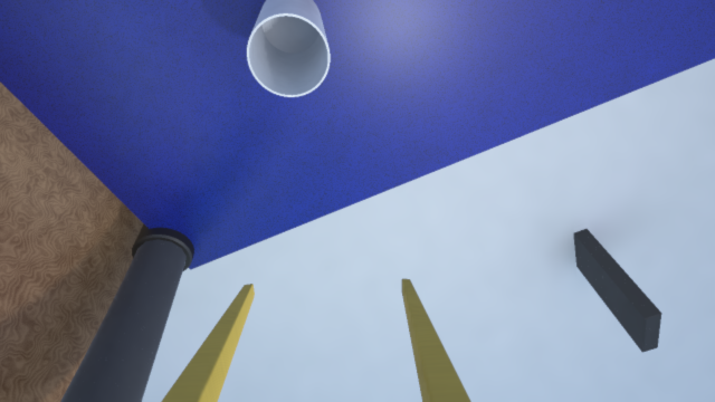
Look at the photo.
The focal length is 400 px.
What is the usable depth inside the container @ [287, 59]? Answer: around 13.2 cm
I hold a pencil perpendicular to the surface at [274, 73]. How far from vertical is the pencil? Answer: around 89°
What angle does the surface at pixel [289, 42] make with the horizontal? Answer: around 0°
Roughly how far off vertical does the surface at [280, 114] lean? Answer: around 90°
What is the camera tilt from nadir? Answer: around 37°
